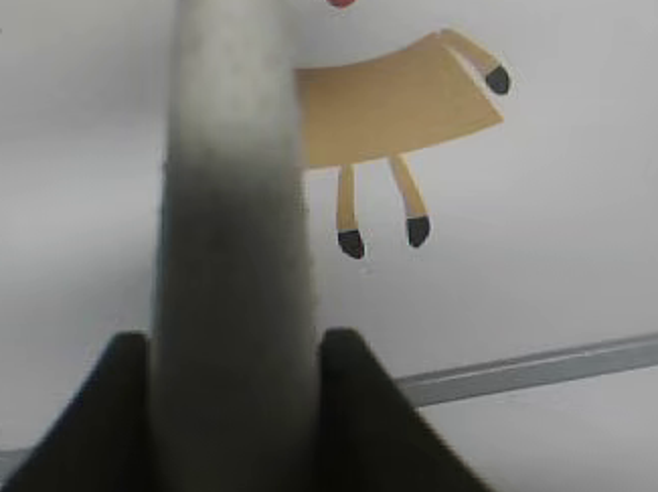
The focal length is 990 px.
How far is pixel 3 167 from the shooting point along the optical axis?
0.754 ft

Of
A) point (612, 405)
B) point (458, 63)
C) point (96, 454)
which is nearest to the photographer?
point (96, 454)

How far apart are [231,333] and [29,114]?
0.147 metres

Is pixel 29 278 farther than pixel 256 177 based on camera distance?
Yes

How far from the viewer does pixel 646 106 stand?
0.748 ft

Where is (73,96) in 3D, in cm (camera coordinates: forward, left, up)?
(22.6, 5.9, 3.5)

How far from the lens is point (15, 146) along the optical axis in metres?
0.229

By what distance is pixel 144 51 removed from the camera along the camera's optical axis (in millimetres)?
224

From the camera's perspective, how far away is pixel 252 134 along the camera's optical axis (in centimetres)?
11.0

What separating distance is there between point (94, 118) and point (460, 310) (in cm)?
9.7

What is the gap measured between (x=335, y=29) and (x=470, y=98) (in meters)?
0.034

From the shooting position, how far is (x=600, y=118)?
22.8 cm

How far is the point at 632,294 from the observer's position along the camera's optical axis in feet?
0.778

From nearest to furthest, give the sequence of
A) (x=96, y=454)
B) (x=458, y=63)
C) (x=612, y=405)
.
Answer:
(x=96, y=454), (x=458, y=63), (x=612, y=405)

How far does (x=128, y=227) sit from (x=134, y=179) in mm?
12

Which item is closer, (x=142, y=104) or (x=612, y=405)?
(x=142, y=104)

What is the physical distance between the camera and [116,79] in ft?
0.740

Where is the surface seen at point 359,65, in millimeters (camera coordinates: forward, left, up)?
(225, -7, 41)

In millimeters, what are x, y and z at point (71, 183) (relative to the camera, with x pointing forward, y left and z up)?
(231, 61, 15)

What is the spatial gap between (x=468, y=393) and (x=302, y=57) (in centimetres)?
8.9

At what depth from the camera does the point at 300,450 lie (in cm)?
9.8

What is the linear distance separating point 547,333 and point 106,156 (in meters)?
0.111

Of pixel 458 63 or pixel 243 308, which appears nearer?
pixel 243 308
